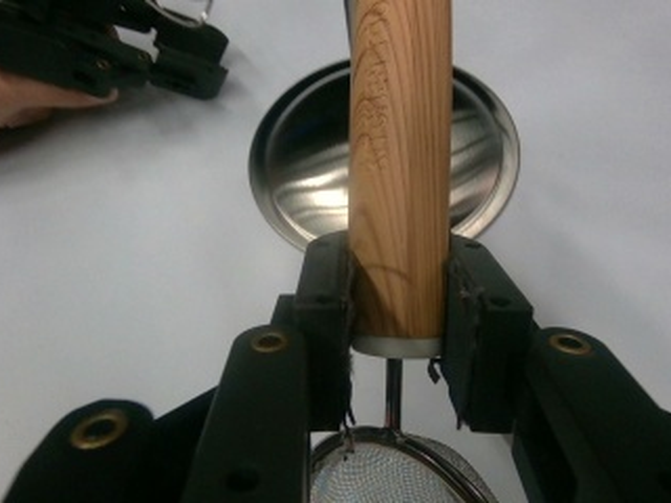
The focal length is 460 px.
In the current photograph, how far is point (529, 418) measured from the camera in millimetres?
70

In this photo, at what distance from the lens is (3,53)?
0.224 m

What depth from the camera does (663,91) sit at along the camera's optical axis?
0.807 ft

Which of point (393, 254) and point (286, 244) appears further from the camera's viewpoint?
point (286, 244)

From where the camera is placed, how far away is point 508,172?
9.12 inches

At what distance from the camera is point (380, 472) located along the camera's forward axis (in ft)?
0.307

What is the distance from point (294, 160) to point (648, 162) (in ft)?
0.608

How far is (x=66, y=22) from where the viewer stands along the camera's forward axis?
236 millimetres

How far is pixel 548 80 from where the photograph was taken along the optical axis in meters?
0.261

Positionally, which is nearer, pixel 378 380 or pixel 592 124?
pixel 378 380

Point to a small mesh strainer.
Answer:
[397,472]

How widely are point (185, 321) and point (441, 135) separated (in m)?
0.169

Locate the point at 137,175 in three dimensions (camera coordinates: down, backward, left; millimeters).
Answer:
(-45, -270, 116)

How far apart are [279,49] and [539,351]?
0.936 feet

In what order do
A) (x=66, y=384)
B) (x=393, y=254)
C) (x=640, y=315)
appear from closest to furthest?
(x=393, y=254) → (x=640, y=315) → (x=66, y=384)

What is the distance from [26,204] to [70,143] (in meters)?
0.046

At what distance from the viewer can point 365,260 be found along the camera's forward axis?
9.5cm

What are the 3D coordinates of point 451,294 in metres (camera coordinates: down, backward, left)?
(0.008, -0.089, -0.023)
